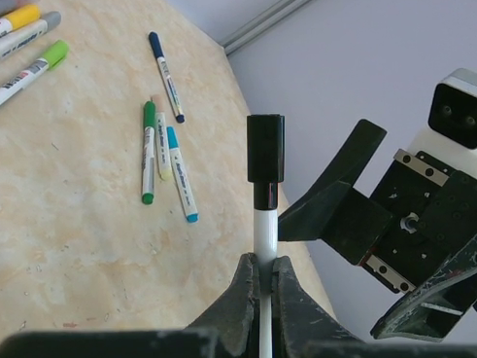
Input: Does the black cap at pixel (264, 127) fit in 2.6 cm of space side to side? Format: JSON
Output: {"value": true}
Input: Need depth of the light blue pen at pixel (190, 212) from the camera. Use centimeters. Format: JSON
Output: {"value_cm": 41.9}
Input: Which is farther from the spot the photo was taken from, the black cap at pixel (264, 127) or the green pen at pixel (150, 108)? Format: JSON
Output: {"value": "green pen"}
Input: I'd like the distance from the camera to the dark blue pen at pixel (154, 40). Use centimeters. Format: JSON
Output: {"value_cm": 52.2}
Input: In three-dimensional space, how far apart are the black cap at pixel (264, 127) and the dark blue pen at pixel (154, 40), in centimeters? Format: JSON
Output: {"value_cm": 47.3}
